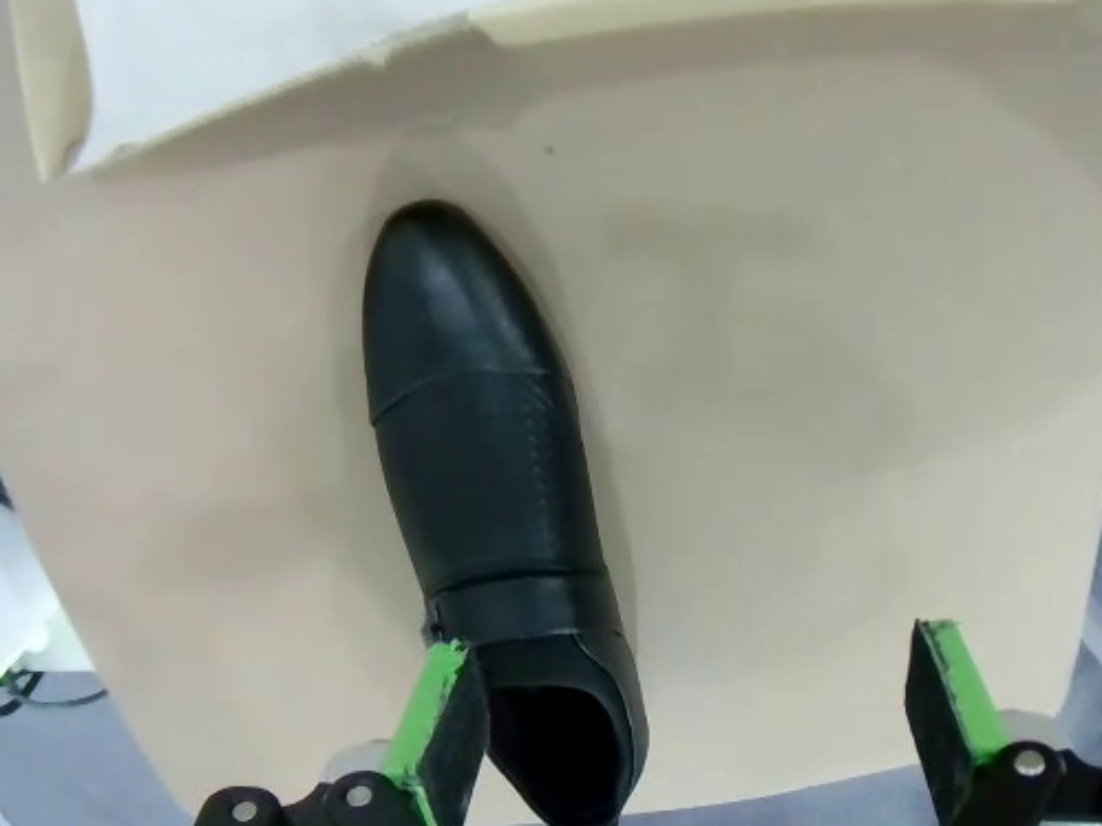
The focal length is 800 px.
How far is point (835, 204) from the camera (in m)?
0.314
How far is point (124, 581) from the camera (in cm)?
37.4
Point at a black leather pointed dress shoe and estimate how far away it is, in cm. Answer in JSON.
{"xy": [471, 407], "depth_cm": 28.8}
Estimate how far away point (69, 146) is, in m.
0.263
